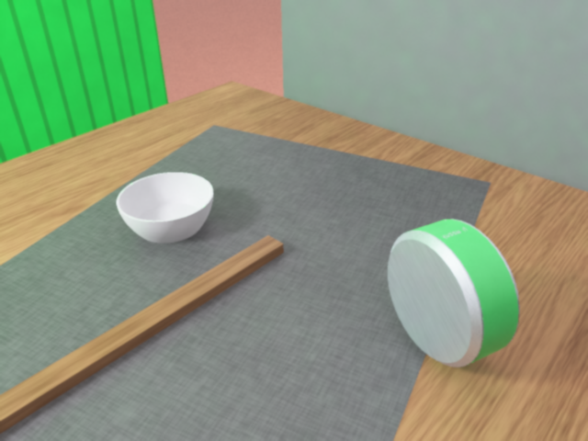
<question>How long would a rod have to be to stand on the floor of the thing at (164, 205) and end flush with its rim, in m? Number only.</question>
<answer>0.026</answer>
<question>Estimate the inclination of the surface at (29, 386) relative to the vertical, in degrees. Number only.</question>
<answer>90</answer>
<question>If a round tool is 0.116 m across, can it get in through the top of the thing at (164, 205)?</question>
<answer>no</answer>
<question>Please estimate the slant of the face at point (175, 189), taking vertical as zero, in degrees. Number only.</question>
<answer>23</answer>
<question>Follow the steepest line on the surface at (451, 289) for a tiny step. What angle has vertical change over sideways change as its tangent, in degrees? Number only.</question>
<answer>90</answer>
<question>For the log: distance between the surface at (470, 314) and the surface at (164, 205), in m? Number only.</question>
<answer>0.300</answer>
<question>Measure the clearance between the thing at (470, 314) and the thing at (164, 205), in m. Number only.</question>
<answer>0.163</answer>
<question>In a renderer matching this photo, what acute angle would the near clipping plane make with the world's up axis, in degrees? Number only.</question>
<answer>34</answer>
